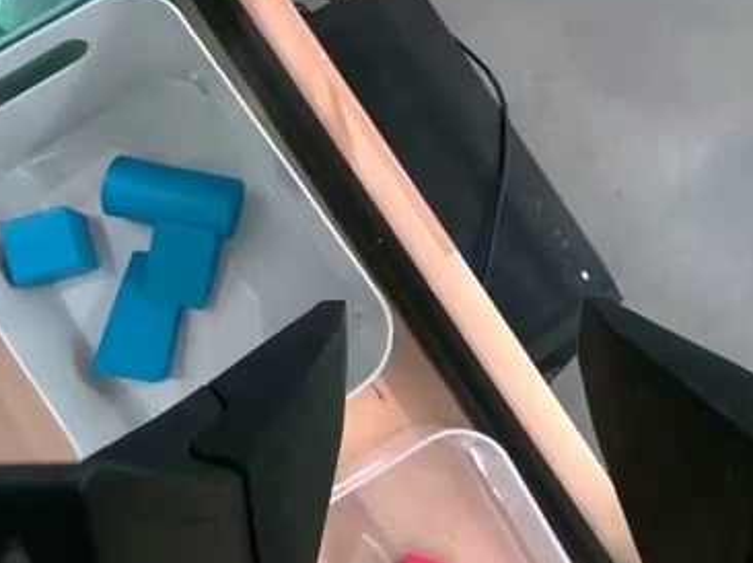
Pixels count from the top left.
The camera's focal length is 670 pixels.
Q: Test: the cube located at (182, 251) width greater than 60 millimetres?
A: Nope.
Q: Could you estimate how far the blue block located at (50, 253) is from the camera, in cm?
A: 30.3 centimetres.
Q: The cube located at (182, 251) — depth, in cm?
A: 31.7 centimetres.
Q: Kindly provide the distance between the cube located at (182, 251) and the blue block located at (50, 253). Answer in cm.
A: 5.8 centimetres.
